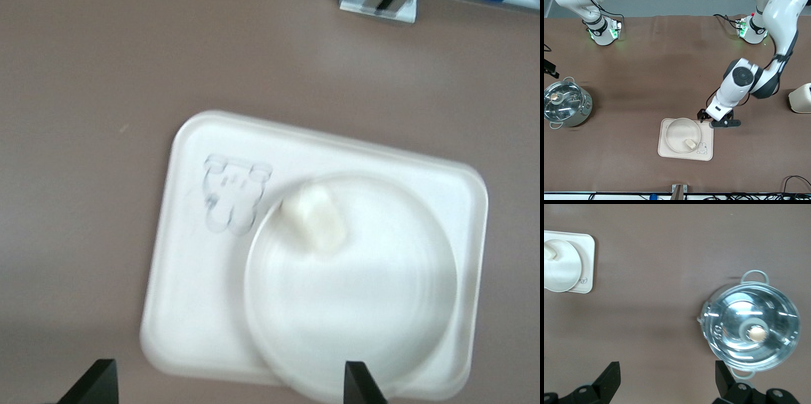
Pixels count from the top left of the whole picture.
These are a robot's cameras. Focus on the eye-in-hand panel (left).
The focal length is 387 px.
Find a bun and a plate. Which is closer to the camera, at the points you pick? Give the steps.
Bun: pixel (313, 217), depth ~ 30.2 cm
Plate: pixel (362, 305), depth ~ 35.9 cm
Depths: 30.2 < 35.9
Answer: bun
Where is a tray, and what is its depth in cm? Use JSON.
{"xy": [195, 294], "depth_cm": 33.2}
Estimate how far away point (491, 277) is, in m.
0.388
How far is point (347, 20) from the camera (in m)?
0.372
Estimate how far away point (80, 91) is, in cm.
32.6
